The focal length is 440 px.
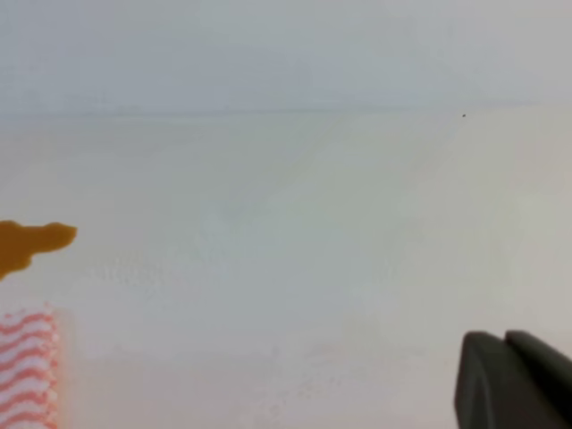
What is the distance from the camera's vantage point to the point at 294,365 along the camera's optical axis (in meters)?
0.275

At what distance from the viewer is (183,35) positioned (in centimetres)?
46.6

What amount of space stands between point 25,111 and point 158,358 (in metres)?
0.368

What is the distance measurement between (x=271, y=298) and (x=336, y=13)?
31.4 centimetres

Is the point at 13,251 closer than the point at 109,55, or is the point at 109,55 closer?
the point at 13,251

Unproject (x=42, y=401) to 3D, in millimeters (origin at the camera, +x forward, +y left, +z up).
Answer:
(246, 134, -108)

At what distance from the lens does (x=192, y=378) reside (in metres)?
0.264

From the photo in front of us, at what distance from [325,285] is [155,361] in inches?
5.06

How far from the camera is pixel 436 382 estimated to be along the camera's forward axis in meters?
0.272

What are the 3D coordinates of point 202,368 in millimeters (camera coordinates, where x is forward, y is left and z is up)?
(270, 50, -98)

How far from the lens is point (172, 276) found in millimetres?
327

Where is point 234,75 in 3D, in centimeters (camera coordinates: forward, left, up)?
(49.4, 5.6, 14.7)

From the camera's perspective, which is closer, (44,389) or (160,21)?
(44,389)

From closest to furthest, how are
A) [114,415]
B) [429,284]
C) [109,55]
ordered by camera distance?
[114,415] < [429,284] < [109,55]

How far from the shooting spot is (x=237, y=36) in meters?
0.471

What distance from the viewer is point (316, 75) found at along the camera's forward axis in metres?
0.501

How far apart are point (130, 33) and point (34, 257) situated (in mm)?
254

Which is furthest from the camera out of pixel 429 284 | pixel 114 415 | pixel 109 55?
pixel 109 55

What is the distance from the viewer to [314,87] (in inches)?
20.01

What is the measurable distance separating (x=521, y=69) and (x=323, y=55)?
23.2 centimetres

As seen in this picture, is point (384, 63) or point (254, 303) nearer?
point (254, 303)

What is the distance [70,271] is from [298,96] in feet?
1.018

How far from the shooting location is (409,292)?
32.9cm
